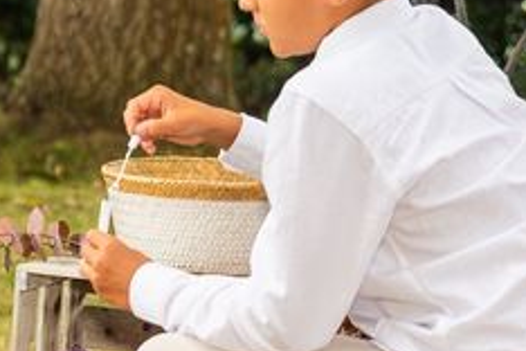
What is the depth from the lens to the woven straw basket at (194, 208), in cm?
348.2
